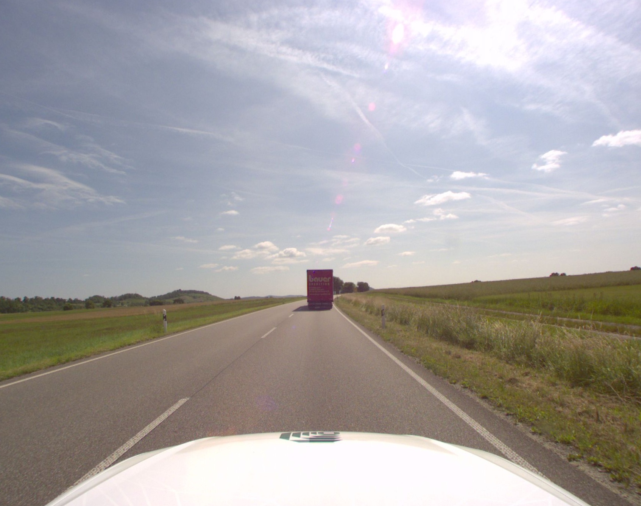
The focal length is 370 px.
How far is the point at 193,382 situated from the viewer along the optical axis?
6.23 meters

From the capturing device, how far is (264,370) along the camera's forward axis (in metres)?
7.14

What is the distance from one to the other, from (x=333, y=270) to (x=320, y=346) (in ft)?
80.9

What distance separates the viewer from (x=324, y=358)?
8437mm

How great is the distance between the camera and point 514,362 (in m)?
7.34

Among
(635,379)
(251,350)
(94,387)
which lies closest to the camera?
(635,379)

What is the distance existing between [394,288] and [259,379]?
72.3 meters

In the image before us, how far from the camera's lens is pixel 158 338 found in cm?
1369

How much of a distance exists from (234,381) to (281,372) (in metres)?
1.09

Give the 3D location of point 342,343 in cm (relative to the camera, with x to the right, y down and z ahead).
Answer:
(63, 272, 1089)

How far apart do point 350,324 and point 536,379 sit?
39.6ft

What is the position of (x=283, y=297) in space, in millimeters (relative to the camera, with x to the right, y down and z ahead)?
(-6722, 7994, 64976)

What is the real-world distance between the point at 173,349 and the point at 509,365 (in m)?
8.76

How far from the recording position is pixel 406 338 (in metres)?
11.9

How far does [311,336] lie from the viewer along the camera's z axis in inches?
518

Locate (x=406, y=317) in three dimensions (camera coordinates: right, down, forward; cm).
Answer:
(409, 309, 1755)

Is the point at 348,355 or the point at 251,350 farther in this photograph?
the point at 251,350

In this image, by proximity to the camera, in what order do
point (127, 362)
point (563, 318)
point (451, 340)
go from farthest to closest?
1. point (563, 318)
2. point (451, 340)
3. point (127, 362)

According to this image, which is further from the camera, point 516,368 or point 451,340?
point 451,340

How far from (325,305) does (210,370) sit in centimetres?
2790

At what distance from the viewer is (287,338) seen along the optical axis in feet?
40.7

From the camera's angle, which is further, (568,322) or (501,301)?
(501,301)

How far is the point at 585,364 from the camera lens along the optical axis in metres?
5.90
